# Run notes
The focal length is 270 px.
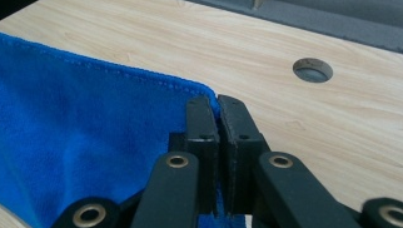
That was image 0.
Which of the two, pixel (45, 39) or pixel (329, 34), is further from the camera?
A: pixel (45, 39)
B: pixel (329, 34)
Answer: B
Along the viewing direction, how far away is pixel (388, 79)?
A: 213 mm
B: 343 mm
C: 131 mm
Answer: B
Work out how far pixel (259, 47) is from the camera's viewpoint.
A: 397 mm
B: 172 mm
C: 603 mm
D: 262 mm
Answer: A
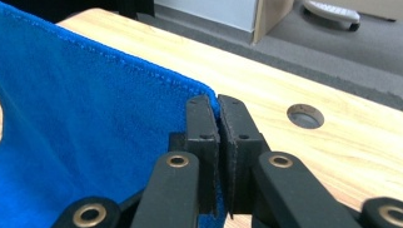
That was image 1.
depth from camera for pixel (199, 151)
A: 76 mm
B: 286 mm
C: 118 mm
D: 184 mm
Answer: A
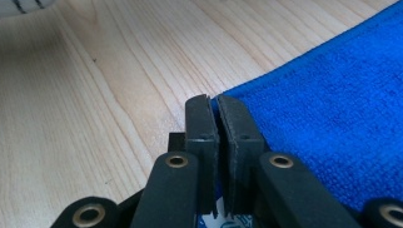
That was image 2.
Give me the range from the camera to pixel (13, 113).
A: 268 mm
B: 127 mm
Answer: B
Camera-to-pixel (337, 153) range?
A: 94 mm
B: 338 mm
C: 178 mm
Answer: A
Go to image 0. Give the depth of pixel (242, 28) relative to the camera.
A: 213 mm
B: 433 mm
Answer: B
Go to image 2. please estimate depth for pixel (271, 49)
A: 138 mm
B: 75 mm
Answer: A
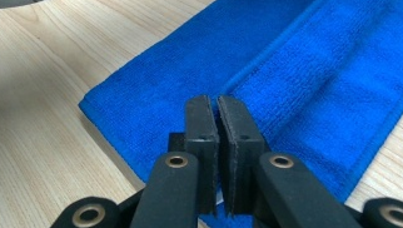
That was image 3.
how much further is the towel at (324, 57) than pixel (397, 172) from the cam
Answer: 21 mm
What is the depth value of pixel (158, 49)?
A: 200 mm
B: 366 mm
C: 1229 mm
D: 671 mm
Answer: A
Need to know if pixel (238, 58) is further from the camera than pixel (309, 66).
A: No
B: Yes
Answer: B
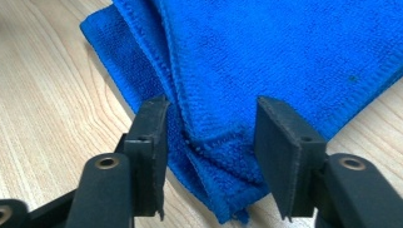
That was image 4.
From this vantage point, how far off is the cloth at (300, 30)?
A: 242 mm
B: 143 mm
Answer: B
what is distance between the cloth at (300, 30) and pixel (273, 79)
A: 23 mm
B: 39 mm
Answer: B
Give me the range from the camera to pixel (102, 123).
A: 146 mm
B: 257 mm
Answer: A
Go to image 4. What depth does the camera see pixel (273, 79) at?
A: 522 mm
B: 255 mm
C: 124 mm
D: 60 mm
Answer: C
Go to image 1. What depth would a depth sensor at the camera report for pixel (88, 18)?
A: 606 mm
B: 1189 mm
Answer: A
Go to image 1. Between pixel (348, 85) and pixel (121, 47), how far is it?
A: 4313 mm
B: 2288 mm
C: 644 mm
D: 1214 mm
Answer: D
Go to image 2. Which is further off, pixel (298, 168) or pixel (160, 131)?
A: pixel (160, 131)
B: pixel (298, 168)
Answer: A
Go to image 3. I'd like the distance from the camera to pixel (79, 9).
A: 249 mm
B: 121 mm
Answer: A
